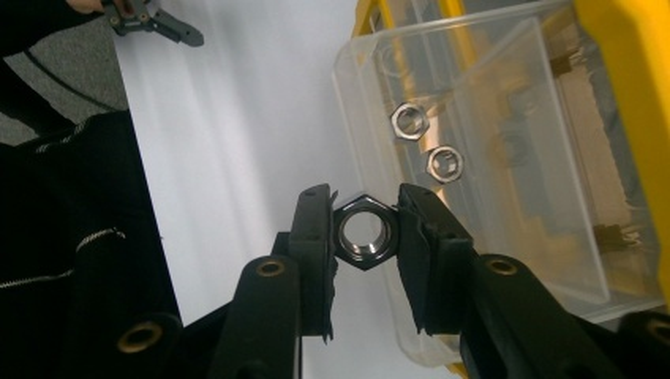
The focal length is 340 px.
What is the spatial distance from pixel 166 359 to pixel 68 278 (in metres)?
0.419

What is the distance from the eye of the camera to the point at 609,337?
2.39 inches

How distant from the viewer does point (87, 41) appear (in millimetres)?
994

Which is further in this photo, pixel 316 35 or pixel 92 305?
pixel 316 35

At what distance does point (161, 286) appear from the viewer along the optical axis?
424 mm

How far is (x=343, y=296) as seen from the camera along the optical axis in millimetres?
403

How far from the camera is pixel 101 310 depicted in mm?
356

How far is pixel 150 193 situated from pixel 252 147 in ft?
0.407

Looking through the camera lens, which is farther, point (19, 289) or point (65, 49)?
point (65, 49)

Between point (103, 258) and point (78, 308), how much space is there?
2.07 inches

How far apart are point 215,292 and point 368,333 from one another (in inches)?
7.21

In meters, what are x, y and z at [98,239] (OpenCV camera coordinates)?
(-0.252, 0.054, 0.365)

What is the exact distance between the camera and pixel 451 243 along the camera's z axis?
0.243 ft

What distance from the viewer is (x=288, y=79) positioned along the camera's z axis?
0.416 metres

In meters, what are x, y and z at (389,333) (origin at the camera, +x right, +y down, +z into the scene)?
(0.065, 0.171, 0.405)

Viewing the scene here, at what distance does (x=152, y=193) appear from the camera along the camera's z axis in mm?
387

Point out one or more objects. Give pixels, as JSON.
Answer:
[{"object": "drawer", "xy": [474, 158]}, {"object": "hex nut", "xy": [364, 231]}]

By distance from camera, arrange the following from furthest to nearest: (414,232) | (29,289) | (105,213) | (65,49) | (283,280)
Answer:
(65,49)
(105,213)
(29,289)
(414,232)
(283,280)
